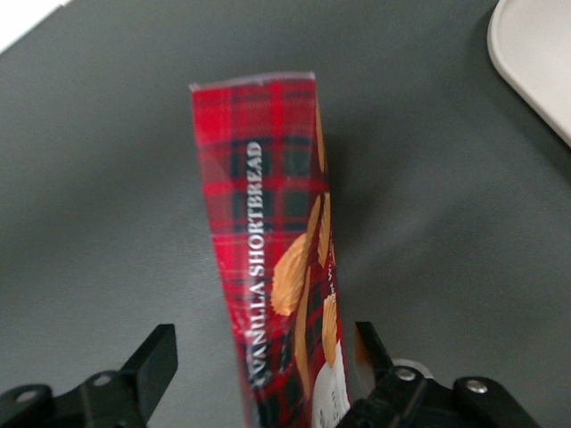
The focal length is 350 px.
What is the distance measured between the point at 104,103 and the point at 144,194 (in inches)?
2.46

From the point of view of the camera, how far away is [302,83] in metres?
0.10

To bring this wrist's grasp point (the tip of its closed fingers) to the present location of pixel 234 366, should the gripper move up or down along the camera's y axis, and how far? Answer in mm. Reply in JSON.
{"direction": "down", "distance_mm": 40}

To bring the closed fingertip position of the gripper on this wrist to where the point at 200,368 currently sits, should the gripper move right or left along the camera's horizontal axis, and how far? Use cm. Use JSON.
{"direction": "left", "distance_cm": 4.3}

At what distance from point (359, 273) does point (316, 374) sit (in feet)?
0.30

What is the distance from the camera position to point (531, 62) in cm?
19.4

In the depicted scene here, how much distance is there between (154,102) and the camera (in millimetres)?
213

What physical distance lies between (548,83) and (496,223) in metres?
0.08

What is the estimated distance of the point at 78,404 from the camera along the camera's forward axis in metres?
0.10

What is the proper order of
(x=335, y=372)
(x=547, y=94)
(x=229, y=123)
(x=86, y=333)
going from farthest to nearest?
(x=86, y=333) → (x=547, y=94) → (x=335, y=372) → (x=229, y=123)

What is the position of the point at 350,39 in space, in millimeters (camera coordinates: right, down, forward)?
(37, -106, 205)

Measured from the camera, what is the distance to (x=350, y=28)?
204mm

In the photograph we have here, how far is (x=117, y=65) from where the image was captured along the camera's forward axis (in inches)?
8.46

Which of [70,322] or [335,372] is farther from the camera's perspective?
[70,322]

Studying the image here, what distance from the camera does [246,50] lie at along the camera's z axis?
20.9 cm

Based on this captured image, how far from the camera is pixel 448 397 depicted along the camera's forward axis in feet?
0.33

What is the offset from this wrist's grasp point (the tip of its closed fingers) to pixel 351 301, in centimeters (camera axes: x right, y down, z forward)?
(5.0, -0.2, 4.5)

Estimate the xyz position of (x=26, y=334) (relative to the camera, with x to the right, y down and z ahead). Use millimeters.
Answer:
(-170, 75, 223)

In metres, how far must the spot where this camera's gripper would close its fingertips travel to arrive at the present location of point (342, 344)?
0.05

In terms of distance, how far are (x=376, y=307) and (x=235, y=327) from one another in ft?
0.43

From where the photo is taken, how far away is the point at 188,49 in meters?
0.21

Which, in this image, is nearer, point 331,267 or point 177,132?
point 331,267

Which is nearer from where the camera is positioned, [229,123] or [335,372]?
[229,123]

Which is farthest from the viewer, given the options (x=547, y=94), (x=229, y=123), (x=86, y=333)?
(x=86, y=333)

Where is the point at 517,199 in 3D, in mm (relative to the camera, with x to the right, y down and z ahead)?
(134, -11, 200)

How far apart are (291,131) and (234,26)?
0.492 ft

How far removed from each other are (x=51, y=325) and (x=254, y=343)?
0.636ft
